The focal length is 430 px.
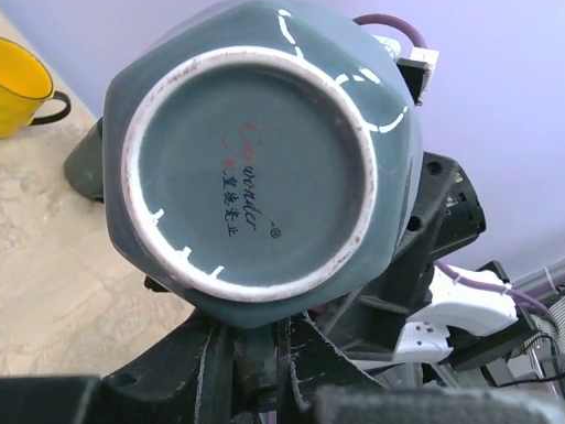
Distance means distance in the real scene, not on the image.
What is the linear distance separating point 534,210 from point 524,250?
7.0 cm

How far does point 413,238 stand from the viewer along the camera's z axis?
0.204 metres

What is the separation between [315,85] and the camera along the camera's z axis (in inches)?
2.98

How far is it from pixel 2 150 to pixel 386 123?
572 mm

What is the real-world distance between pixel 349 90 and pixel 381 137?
0.010 m

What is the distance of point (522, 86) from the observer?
594 mm

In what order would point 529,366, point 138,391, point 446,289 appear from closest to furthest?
1. point 138,391
2. point 446,289
3. point 529,366

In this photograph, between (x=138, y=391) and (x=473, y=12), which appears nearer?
(x=138, y=391)

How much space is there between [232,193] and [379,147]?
2.8cm

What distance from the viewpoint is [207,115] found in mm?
75

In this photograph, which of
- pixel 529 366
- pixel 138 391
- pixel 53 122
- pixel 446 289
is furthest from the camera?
pixel 53 122

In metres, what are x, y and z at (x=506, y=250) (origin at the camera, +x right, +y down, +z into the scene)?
(0.364, 0.063, 0.696)

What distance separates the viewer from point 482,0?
56.5 cm

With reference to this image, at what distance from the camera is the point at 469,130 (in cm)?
63.5

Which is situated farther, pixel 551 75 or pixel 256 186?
pixel 551 75

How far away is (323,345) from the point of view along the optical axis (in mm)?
91

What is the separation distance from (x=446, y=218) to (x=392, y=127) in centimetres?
22.4

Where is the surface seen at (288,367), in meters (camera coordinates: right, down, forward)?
(0.001, 0.029, 0.079)

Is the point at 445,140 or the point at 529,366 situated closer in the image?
the point at 529,366

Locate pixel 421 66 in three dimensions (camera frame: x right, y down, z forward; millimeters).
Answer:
(75, -79, 235)

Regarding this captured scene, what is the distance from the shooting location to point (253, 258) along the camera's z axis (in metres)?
0.078

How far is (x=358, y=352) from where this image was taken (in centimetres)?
21.0

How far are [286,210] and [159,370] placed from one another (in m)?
0.037
